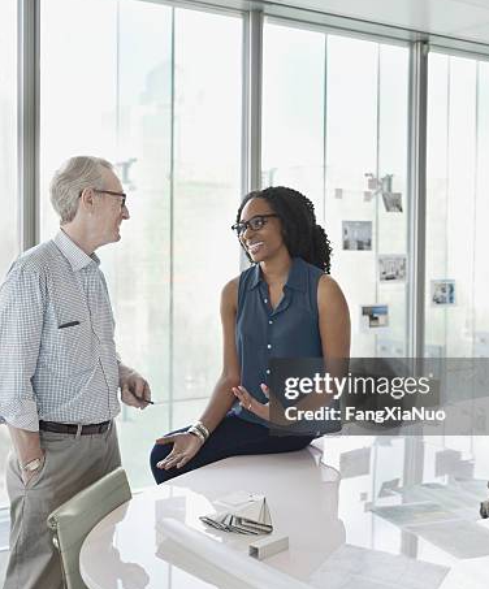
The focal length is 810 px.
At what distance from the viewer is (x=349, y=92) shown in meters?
4.56

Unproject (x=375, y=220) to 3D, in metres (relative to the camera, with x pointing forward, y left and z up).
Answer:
(4.75, -0.77, 0.44)

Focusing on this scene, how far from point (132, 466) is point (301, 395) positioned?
60.9 inches

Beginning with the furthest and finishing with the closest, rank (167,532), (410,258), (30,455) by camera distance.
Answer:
(410,258), (30,455), (167,532)

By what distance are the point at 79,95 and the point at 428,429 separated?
2.13m

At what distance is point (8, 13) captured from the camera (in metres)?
3.48

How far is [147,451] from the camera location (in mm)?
4085

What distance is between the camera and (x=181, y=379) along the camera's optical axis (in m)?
4.14

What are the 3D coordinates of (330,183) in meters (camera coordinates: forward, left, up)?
(4.54, -0.49, 0.62)

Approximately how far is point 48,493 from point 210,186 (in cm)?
205

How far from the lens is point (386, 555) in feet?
5.94

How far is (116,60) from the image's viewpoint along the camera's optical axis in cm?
378

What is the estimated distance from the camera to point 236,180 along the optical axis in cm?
421

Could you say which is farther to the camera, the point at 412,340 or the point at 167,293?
the point at 412,340

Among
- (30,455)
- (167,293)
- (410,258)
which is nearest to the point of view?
(30,455)

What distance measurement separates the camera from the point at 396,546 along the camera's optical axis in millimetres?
1865

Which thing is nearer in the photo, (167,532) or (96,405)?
(167,532)

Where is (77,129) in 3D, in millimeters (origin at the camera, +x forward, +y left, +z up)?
(3706, 766, 757)

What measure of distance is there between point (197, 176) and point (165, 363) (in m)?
0.95

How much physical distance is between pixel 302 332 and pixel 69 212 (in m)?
0.86

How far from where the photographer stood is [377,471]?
246 cm

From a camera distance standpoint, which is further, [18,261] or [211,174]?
[211,174]

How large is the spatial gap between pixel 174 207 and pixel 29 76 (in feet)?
3.11
